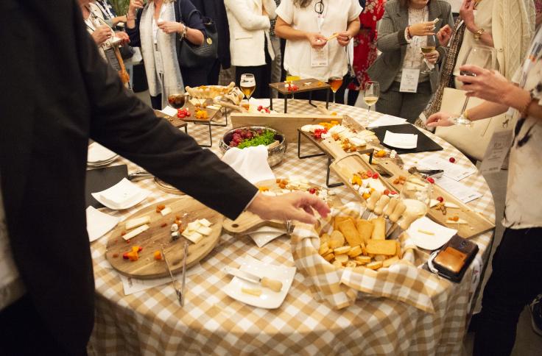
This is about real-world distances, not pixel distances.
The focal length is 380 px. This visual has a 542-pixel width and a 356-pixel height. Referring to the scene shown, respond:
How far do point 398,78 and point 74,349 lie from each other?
9.32 feet

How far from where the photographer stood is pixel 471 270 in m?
1.27

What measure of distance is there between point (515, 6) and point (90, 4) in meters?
3.03

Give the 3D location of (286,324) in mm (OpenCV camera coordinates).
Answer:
(44, 408, 1060)

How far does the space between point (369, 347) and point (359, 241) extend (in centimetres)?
32

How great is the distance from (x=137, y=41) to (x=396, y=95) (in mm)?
2447

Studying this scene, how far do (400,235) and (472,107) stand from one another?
1.01m

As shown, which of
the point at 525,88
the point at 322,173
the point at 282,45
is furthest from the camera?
the point at 282,45

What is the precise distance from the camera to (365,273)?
1.07 metres

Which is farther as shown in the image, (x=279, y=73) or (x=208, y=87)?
(x=279, y=73)

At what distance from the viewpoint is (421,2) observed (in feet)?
9.29

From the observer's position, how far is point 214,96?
8.68 feet

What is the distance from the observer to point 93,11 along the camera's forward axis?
10.0 ft

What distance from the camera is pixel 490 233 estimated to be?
4.62ft

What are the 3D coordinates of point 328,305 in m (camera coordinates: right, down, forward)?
(0.17, 0.38, 1.11)

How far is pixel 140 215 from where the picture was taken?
1.47 meters

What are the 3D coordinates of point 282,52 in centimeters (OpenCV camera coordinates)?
(14, -158, 477)

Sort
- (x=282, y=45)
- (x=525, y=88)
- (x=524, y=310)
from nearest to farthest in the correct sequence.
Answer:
(x=525, y=88) → (x=524, y=310) → (x=282, y=45)

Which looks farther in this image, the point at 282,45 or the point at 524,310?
the point at 282,45

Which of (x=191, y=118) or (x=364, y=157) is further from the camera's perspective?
(x=191, y=118)

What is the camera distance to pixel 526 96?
4.17 feet

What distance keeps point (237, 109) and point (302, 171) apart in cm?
76

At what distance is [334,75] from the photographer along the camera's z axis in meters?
3.36
